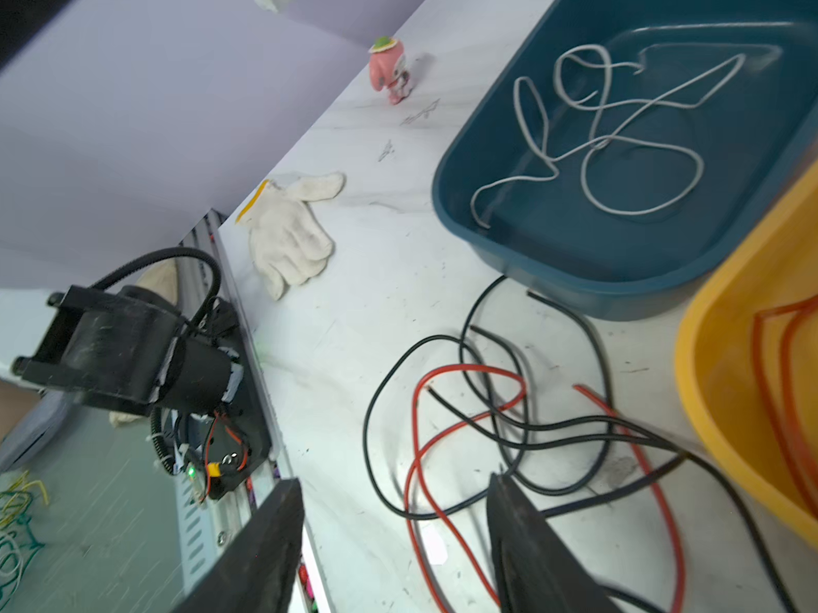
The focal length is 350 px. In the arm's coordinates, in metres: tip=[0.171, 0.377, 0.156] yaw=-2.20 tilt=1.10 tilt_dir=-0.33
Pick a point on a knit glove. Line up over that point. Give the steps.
Knit glove: pixel (291, 231)
Going straight down, the gripper lands at: (509, 507)
Error right in the picture: about -0.187 m
Error up in the picture: about 0.257 m
Picture right, in the arm's axes = (cos(yaw), sin(yaw)) = (cos(-2.20), sin(-2.20)) = (-0.589, -0.808)
Picture up, in the arm's axes = (-sin(yaw), cos(yaw)) = (0.808, -0.589)
Move = error right * picture right + error up * picture up = -0.187 * (-0.589, -0.808) + 0.257 * (0.808, -0.589) = (0.318, 0.000) m
New position = tip + move = (0.171, 0.377) + (0.318, 0.000) = (0.489, 0.377) m
Length of the move = sqrt(0.318^2 + 0.000^2) = 0.318 m
Lined up before moving (within 0.02 m)? 0.318 >= 0.02, so no
